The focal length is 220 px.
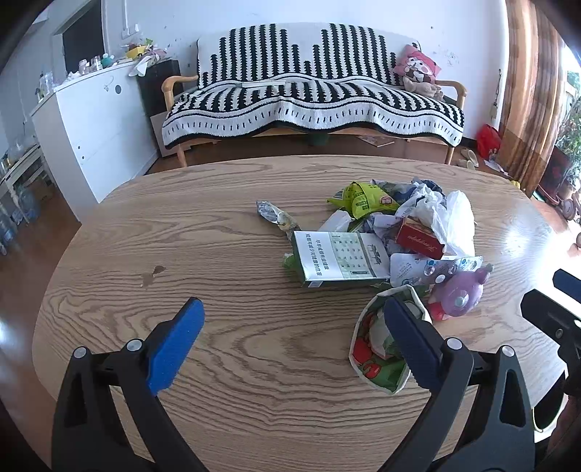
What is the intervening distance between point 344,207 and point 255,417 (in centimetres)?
26.5

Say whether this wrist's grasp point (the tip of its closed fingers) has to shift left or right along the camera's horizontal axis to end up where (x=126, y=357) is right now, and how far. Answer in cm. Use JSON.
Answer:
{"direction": "left", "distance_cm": 5.8}

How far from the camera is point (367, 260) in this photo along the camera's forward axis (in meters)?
0.211

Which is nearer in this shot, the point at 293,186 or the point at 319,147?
the point at 293,186

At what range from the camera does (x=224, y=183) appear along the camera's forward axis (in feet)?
1.268

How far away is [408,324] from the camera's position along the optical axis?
0.082m

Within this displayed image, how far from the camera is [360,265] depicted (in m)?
0.205

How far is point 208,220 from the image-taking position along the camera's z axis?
319 mm

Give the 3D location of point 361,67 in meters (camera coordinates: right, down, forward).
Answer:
(0.461, -1.106, 1.110)

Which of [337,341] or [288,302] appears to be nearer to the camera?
[337,341]

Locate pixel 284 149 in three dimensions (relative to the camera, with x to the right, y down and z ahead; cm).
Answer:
(-5.0, -57.6, 142.2)

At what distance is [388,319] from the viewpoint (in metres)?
0.101

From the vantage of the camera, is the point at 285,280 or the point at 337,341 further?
the point at 285,280

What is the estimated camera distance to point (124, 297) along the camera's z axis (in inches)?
8.85

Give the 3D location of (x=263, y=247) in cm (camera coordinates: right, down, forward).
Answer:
(-3.6, 1.5, 27.8)

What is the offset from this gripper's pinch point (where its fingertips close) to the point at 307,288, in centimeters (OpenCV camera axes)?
(1.7, 2.2, 10.6)

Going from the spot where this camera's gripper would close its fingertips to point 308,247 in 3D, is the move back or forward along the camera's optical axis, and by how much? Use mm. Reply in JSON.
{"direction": "forward", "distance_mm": 71}

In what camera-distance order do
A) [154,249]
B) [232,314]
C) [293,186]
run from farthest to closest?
[293,186]
[154,249]
[232,314]

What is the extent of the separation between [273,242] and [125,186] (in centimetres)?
42.6

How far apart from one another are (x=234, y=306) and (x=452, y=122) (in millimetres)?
1319

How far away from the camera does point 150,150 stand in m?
1.378

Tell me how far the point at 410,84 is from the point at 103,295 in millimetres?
1669

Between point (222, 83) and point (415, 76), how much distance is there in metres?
1.253

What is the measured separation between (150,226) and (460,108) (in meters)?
1.512

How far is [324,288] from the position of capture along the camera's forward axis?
235mm

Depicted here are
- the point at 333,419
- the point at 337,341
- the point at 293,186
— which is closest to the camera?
the point at 333,419

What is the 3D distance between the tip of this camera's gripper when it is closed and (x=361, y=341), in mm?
91
